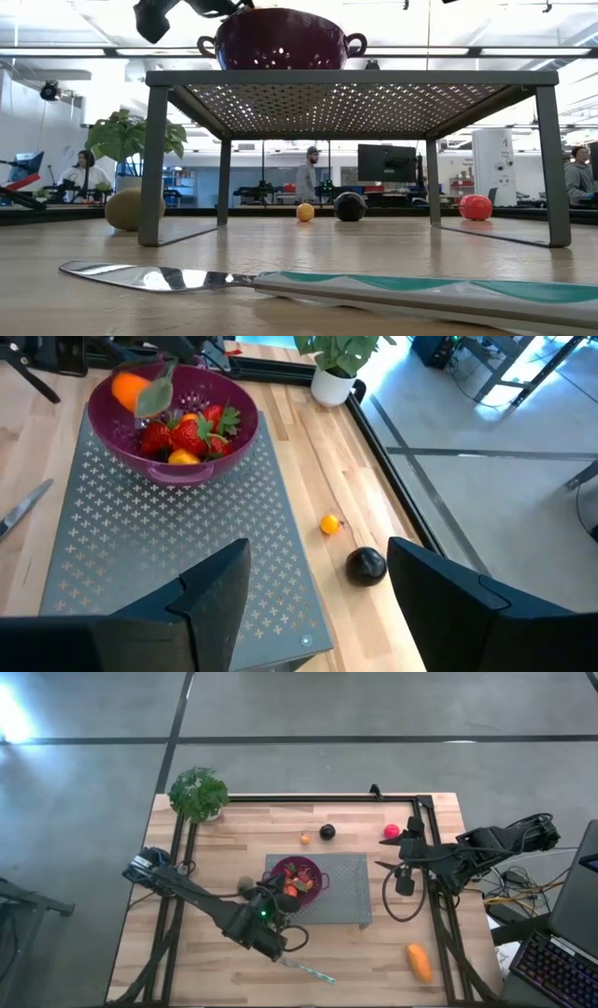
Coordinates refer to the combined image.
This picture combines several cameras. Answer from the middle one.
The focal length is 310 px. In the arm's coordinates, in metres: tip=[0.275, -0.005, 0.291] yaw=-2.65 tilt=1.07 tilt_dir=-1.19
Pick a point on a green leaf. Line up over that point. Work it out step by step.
Green leaf: at (155, 397)
Where the gripper would land: (266, 663)
Offset right in the image: about -0.131 m
Offset up in the image: about 0.203 m
Image right, in the arm's axes = (cos(yaw), sin(yaw)) = (cos(-2.65), sin(-2.65)) = (-0.882, -0.472)
Image up, in the arm's axes = (-sin(yaw), cos(yaw)) = (0.472, -0.882)
Move = offset right * image right + offset up * image up = -0.131 * (-0.882, -0.472) + 0.203 * (0.472, -0.882) = (0.211, -0.117) m
New position = tip + move = (0.275, -0.005) + (0.211, -0.117) = (0.486, -0.122) m
Length of the move = sqrt(0.211^2 + (-0.117)^2) = 0.241 m
Lined up before the move (within 0.02 m)? 0.241 >= 0.02, so no
